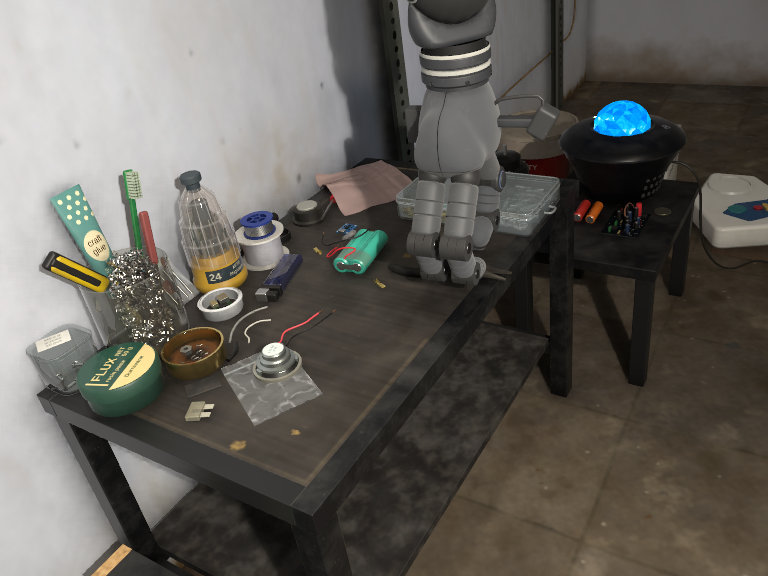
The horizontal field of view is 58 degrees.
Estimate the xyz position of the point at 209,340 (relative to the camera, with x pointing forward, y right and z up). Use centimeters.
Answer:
(64.0, -16.2, -4.9)

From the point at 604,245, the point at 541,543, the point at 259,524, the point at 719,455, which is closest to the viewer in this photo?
the point at 259,524

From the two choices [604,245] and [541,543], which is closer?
[541,543]

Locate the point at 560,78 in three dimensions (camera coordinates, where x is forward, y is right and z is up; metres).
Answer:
(1.914, 0.489, 0.581)

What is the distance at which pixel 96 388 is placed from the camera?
562 mm

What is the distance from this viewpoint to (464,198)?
0.58 metres

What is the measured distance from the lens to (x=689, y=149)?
165.6 cm

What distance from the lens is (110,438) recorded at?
0.58 meters

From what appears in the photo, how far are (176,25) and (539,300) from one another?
0.76 metres

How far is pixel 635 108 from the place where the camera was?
1.00 meters

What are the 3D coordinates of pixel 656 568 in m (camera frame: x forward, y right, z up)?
(0.754, 0.297, -0.306)

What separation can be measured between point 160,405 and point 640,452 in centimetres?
61.7

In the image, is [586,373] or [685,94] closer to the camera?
[586,373]

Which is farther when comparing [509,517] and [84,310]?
[509,517]

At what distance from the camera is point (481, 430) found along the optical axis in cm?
82.3

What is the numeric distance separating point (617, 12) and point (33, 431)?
6.490ft

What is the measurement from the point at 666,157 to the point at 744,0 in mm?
1209

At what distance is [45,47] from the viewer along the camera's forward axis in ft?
1.90

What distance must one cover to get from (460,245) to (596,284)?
28.29 inches

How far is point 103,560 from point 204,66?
0.53 meters

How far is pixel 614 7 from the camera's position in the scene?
204.0 centimetres

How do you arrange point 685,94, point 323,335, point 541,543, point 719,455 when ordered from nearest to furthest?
1. point 323,335
2. point 541,543
3. point 719,455
4. point 685,94

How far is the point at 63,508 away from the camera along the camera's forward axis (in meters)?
0.67
